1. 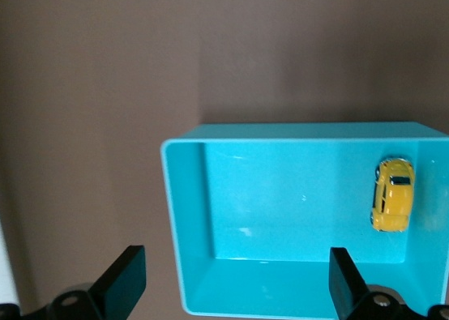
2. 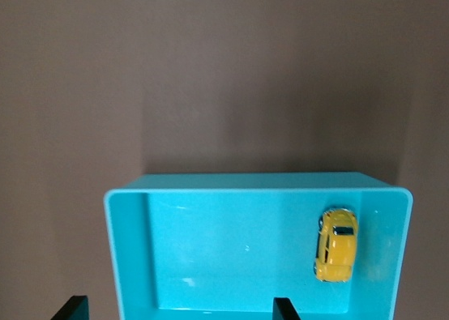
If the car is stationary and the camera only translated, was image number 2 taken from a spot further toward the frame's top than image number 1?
yes
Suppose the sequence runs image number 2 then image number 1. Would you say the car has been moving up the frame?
yes
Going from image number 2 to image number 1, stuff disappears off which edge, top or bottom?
top
